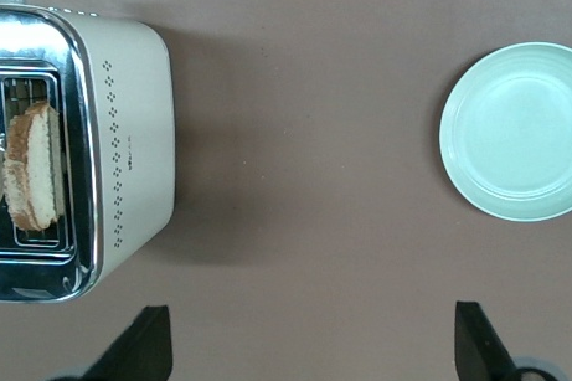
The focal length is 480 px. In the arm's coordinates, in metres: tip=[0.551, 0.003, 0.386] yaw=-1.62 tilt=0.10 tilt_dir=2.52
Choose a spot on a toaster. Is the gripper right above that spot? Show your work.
Toaster: at (15, 53)
Spot straight below the gripper: (355, 128)
Offset right in the image ≈ -0.253 m
Offset up in the image ≈ 0.093 m
Image right, in the arm's axes = (cos(yaw), sin(yaw)) = (cos(-1.62), sin(-1.62)) = (-0.049, -0.999)
Image up, in the arm's axes = (-sin(yaw), cos(yaw)) = (0.999, -0.049)
Move = offset right * image right + offset up * image up = -0.253 * (-0.049, -0.999) + 0.093 * (0.999, -0.049) = (0.105, 0.248) m
Goal = tip + move = (0.551, 0.003) + (0.105, 0.248) = (0.656, 0.251) m
Length of the move = sqrt(0.105^2 + 0.248^2) = 0.269 m
Lined up (within 0.02 m)? 0.269 >= 0.02, so no
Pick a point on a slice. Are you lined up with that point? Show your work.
Slice: at (32, 165)
Spot straight below the gripper: (355, 128)
Offset right in the image ≈ -0.232 m
Offset up in the image ≈ 0.011 m, ignoring height (the point only appears below the landing spot because of the viewpoint)
Image right, in the arm's axes = (cos(yaw), sin(yaw)) = (cos(-1.62), sin(-1.62)) = (-0.049, -0.999)
Image up, in the arm's axes = (-sin(yaw), cos(yaw)) = (0.999, -0.049)
Move = offset right * image right + offset up * image up = -0.232 * (-0.049, -0.999) + 0.011 * (0.999, -0.049) = (0.022, 0.231) m
Goal = tip + move = (0.551, 0.003) + (0.022, 0.231) = (0.573, 0.234) m
Length of the move = sqrt(0.022^2 + 0.231^2) = 0.232 m
Lined up (within 0.02 m)? 0.232 >= 0.02, so no
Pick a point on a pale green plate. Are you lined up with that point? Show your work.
Pale green plate: at (531, 130)
Spot straight below the gripper: (355, 128)
Offset right in the image ≈ 0.196 m
Offset up in the image ≈ -0.004 m
Image right, in the arm's axes = (cos(yaw), sin(yaw)) = (cos(-1.62), sin(-1.62)) = (-0.049, -0.999)
Image up, in the arm's axes = (-sin(yaw), cos(yaw)) = (0.999, -0.049)
Move = offset right * image right + offset up * image up = 0.196 * (-0.049, -0.999) + (-0.004) * (0.999, -0.049) = (-0.014, -0.196) m
Goal = tip + move = (0.551, 0.003) + (-0.014, -0.196) = (0.537, -0.193) m
Length of the move = sqrt((-0.014)^2 + (-0.196)^2) = 0.196 m
Lined up (within 0.02 m)? 0.196 >= 0.02, so no
